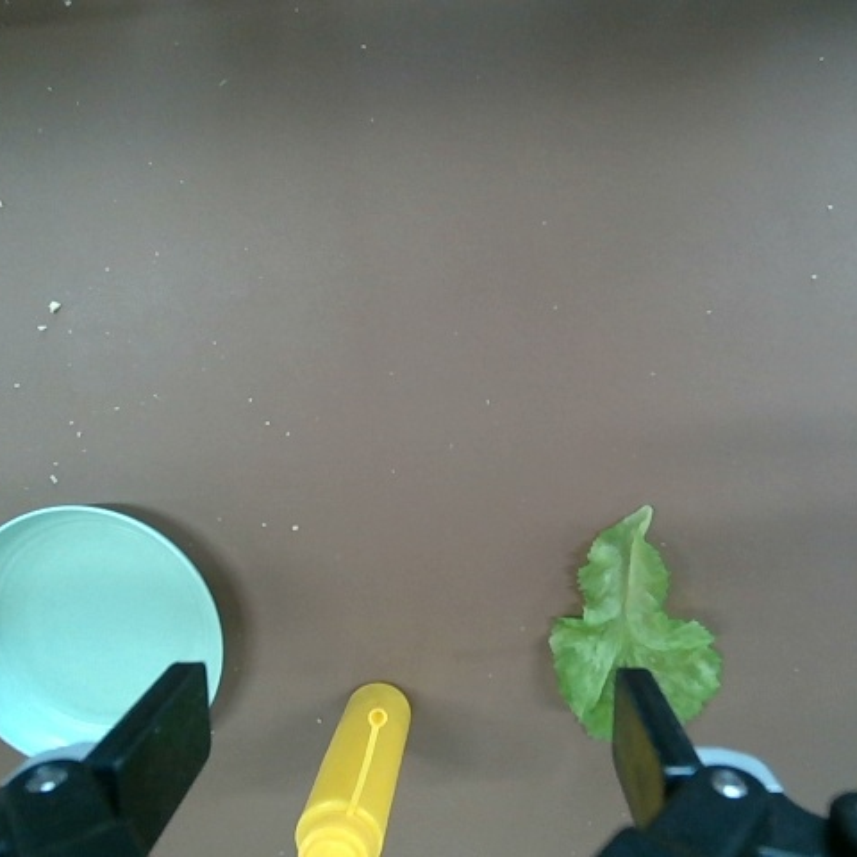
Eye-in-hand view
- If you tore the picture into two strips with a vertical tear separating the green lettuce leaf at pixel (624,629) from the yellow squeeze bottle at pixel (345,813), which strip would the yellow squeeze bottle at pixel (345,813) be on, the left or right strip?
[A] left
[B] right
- A
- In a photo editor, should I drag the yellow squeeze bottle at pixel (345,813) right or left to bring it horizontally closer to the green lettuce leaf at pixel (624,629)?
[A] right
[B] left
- A
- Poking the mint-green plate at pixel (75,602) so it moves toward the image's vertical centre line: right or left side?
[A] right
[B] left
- B
